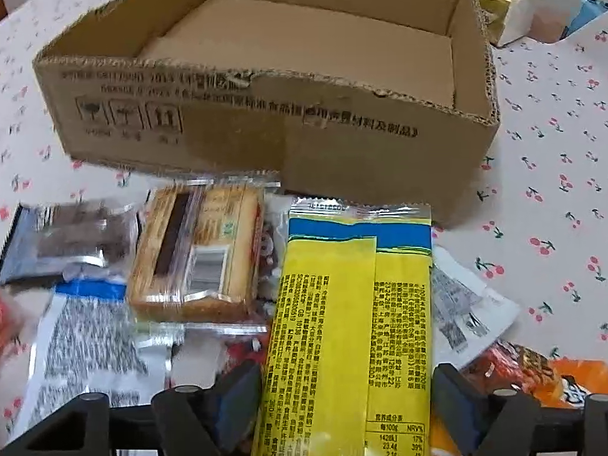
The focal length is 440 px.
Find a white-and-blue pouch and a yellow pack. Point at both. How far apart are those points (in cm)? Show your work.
White-and-blue pouch: at (87, 337), depth ≈ 17.4 cm
Yellow pack: at (349, 337), depth ≈ 15.3 cm
Offset in the image plane ≈ 12.0 cm
Depth offset = 17.4 − 15.3 = 2.1 cm
Straight-line distance = √(offset in the image plane² + depth offset²) = √(12.0² + 2.1²) = 12.2 cm
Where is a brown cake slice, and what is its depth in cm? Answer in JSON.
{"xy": [199, 255], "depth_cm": 18.6}
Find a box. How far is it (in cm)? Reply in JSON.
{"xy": [269, 143], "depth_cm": 21.1}
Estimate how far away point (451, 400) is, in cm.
11.2
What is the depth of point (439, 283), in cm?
20.5
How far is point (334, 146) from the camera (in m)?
0.208
